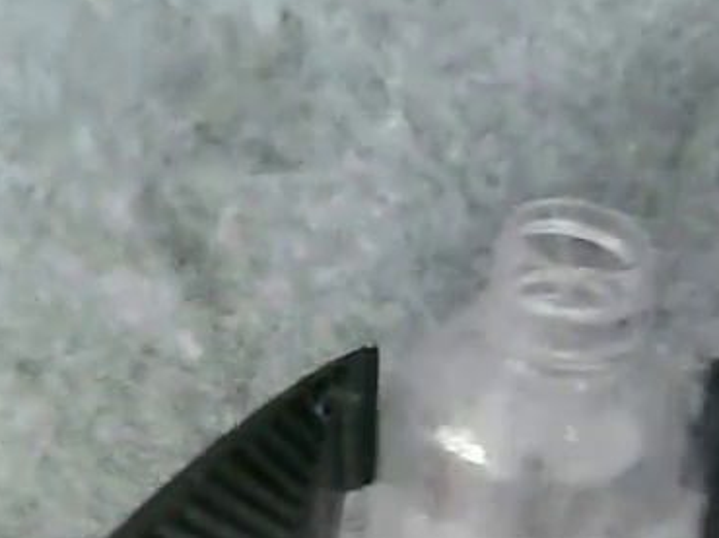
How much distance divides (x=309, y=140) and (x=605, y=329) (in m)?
0.048

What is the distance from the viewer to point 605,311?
0.113 m

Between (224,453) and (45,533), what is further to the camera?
(45,533)

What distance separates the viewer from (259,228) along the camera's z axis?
12.9 centimetres

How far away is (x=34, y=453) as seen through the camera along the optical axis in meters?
0.157

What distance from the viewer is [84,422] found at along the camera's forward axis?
0.152 meters

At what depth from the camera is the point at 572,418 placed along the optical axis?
0.118 meters

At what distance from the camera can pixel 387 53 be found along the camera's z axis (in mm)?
114

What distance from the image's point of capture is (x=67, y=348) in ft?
0.476

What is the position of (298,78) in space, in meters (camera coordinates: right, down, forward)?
(-0.008, -0.025, 0.118)

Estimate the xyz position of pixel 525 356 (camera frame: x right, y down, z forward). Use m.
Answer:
(0.022, 0.012, 0.116)

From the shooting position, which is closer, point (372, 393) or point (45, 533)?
point (372, 393)

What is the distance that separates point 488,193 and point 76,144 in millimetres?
58

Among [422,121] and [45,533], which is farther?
[45,533]

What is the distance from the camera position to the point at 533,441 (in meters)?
0.119

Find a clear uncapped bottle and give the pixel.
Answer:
[570,280]
